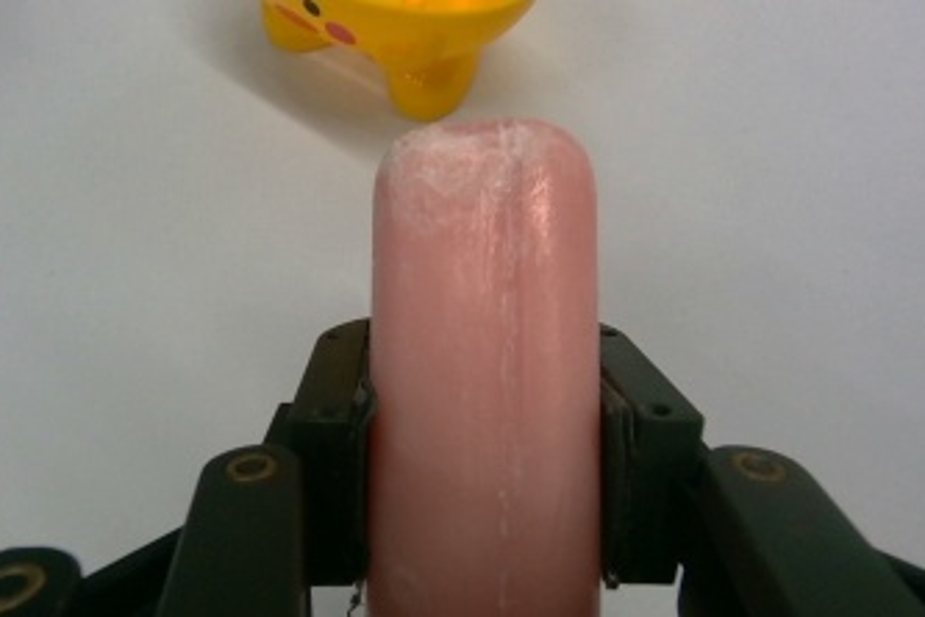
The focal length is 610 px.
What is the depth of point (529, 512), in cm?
7.4
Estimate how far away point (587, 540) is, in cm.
7.6
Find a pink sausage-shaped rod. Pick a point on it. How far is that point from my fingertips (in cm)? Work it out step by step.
Where the fingertips would meet: pixel (463, 368), depth ≈ 11.2 cm
Pink sausage-shaped rod: pixel (484, 496), depth ≈ 7.4 cm
Forward = object depth - fingertip depth = 7.4 - 11.2 = -3.8 cm
Right of the fingertips ≈ 0.0 cm
Down from the fingertips ≈ 1.3 cm
Total distance = √(forward² + right² + down²) = √((-3.8)² + 0.0² + 1.3²) = 4.0 cm
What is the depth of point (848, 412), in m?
0.171
